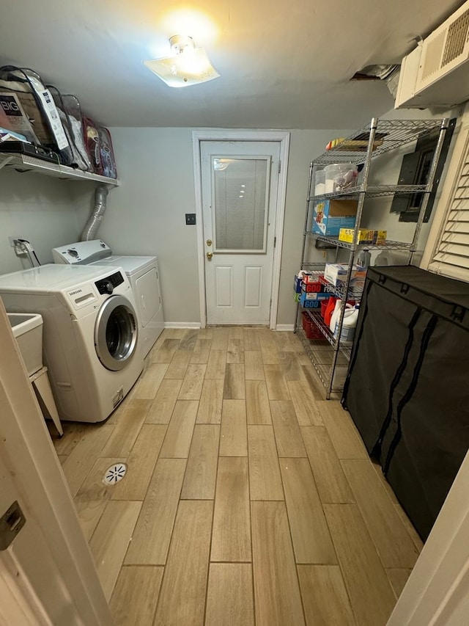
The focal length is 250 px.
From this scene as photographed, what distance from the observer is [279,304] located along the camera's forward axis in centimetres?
289

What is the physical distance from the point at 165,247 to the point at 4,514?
2.57 meters

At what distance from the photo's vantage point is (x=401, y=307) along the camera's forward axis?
3.89ft

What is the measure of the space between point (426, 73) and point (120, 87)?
174cm

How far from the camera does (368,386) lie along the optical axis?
4.77 feet

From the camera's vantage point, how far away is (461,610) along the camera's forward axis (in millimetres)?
460

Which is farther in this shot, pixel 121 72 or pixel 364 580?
pixel 121 72

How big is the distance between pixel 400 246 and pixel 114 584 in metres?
2.21

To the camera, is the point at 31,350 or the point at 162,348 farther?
the point at 162,348

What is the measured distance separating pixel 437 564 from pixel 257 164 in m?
2.82

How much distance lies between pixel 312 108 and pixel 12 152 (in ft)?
6.58

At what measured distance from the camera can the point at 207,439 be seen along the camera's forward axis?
5.12 feet

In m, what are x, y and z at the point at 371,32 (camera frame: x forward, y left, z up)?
(1.13, -0.63, 1.29)

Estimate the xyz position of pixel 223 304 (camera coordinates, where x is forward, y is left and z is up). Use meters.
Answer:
(2.99, 0.14, 0.11)

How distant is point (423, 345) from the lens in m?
1.05

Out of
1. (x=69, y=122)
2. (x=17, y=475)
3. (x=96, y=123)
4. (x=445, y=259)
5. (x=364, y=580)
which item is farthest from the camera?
(x=96, y=123)

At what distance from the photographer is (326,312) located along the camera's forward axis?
83.0 inches

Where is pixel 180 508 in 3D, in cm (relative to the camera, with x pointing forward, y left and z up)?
(119, 26, -95)

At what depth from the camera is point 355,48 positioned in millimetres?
1234

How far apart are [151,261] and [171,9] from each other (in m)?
1.75

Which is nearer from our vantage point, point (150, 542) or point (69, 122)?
point (150, 542)

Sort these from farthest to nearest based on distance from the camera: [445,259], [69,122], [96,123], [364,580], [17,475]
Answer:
1. [96,123]
2. [69,122]
3. [445,259]
4. [364,580]
5. [17,475]

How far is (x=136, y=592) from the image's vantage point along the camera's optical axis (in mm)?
930
